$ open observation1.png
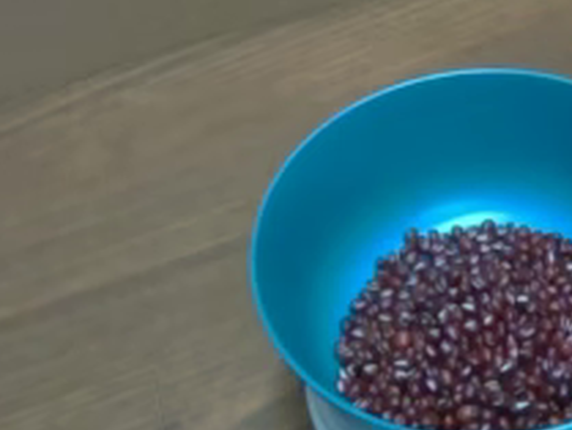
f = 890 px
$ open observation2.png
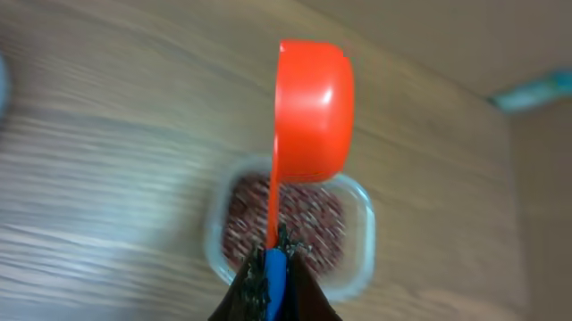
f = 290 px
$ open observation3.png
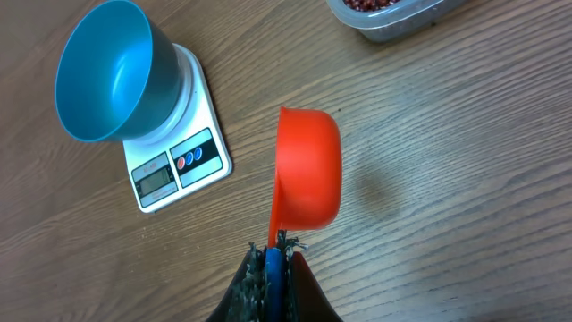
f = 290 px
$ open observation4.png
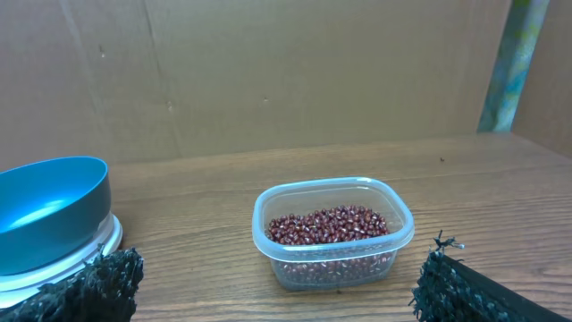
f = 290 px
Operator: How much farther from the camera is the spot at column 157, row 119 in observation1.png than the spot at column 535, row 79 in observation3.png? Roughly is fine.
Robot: 30 cm
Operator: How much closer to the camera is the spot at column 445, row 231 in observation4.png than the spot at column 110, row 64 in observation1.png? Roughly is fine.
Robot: 22 cm
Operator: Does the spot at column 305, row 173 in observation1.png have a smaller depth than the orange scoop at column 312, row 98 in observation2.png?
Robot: nope
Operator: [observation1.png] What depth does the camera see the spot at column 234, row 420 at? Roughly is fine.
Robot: 40 cm
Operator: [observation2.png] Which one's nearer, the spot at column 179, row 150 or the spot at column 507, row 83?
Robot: the spot at column 179, row 150
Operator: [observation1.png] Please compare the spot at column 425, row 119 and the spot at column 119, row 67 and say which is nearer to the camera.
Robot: the spot at column 425, row 119
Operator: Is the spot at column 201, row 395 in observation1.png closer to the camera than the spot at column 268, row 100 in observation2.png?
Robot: nope
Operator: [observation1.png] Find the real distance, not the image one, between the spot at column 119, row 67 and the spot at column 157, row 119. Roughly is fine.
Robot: 6 cm
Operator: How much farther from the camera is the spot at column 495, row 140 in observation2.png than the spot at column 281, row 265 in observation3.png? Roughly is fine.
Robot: 46 cm
